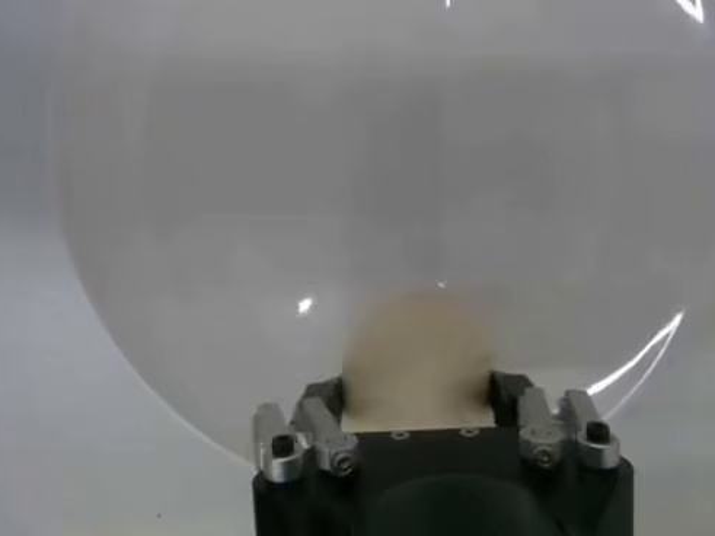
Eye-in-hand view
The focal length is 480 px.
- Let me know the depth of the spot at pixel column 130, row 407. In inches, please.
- 9.6 in.
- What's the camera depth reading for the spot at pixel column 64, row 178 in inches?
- 9.3 in.
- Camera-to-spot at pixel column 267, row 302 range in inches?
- 9.6 in.
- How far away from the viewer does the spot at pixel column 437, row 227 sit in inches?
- 9.5 in.
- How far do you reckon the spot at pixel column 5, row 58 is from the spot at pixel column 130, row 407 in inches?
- 6.8 in.
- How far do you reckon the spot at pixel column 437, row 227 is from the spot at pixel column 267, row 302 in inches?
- 3.7 in.
